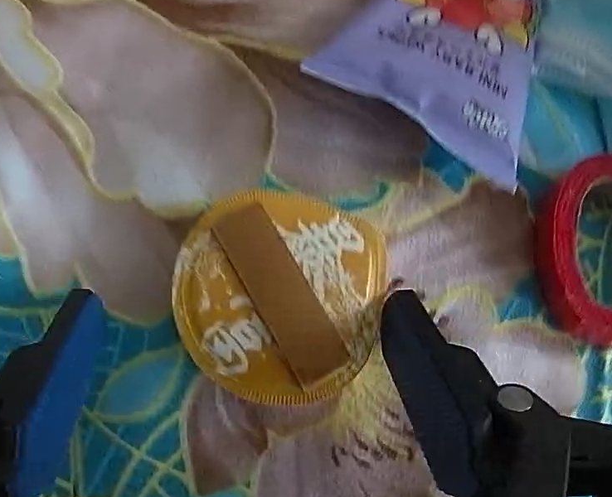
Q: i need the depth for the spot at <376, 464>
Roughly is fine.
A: about 123 mm
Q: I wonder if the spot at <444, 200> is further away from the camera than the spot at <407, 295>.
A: yes
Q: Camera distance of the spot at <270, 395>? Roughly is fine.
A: about 112 mm
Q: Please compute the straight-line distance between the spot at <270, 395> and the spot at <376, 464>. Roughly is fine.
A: about 36 mm
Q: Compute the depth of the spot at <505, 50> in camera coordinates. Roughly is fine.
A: about 133 mm
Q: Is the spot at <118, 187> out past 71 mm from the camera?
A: yes
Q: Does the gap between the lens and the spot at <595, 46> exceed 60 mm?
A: yes
